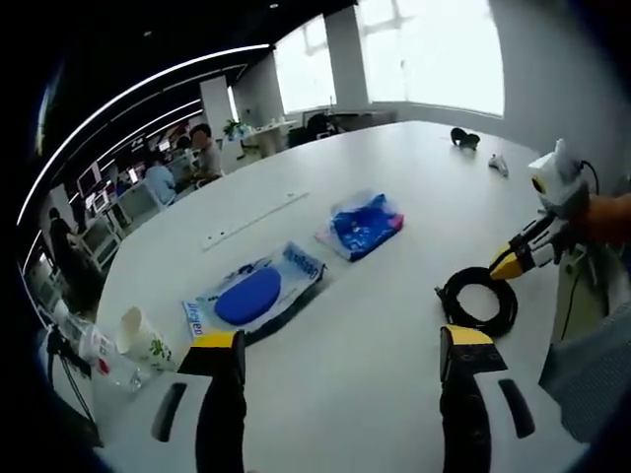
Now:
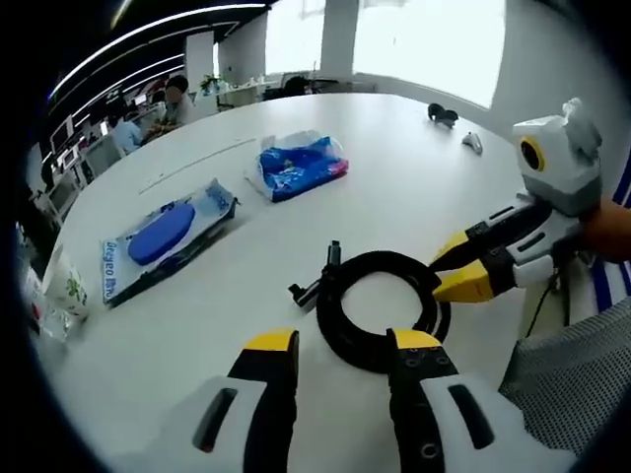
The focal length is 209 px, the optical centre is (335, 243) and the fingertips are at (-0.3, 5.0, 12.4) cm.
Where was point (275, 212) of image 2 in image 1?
[356, 271]
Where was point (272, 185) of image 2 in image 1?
[348, 247]
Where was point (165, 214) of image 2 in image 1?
[247, 277]
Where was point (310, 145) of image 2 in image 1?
[368, 204]
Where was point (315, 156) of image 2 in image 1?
[376, 214]
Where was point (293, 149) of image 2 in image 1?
[356, 210]
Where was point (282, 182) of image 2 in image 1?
[355, 243]
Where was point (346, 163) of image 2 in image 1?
[402, 216]
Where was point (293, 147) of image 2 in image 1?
[356, 208]
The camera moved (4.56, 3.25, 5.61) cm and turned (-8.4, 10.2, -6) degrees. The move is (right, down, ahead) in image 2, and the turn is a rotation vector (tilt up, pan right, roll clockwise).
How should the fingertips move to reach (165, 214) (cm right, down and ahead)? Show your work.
Same point in image 1: (247, 277)
Lens distortion: too large to triangulate
Depth ≈ 20.8 cm
Right of the camera ≈ -22.8 cm
Down from the camera ≈ -3.9 cm
From the fingertips = (right, down, depth) − fingertips = (-22.8, -3.9, 20.8) − (-0.3, 5.0, 12.4) = (-22.5, -8.9, 8.4) cm
Between the fingers? no
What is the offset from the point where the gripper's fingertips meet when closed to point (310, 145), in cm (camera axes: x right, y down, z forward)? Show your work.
Same point in image 1: (368, 204)
Lens distortion: too large to triangulate
Depth ≈ 29.6 cm
Right of the camera ≈ -3.9 cm
Down from the camera ≈ -15.1 cm
From the fingertips = (right, down, depth) − fingertips = (-3.9, -15.1, 29.6) − (-0.3, 5.0, 12.4) = (-3.6, -20.1, 17.2) cm
Between the fingers? no
